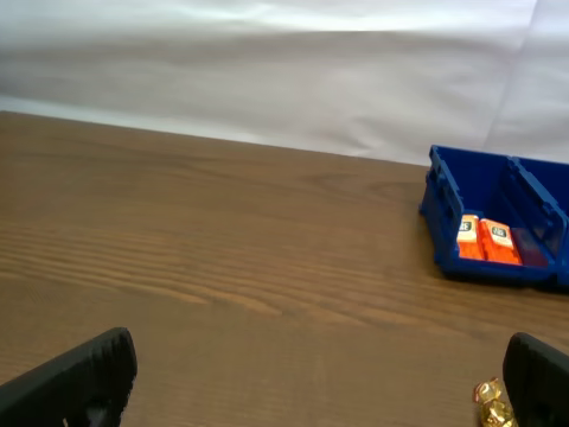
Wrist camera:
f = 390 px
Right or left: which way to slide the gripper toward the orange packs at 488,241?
right
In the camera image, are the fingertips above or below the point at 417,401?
above
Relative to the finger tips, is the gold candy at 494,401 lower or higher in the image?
lower
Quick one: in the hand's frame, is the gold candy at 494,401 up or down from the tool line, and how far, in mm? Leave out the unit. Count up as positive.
-158
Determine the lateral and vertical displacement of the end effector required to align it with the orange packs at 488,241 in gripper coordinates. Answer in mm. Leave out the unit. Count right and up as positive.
(+164, -127)
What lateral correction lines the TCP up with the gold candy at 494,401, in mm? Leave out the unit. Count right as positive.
+119
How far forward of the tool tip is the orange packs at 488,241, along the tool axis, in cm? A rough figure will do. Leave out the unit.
28
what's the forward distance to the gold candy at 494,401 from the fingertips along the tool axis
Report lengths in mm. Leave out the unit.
115
